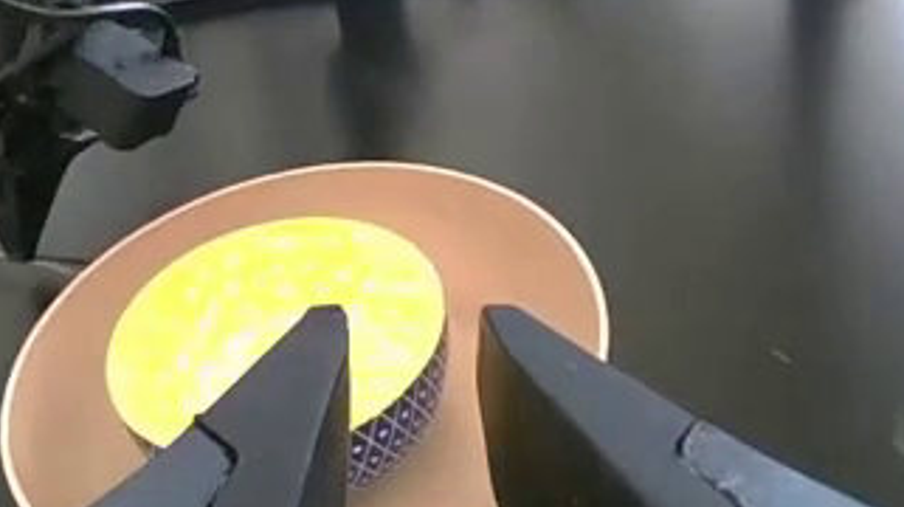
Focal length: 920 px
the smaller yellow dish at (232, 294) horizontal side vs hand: left
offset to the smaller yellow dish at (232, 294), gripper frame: left 0.049 m; down 0.093 m; forward 0.206 m
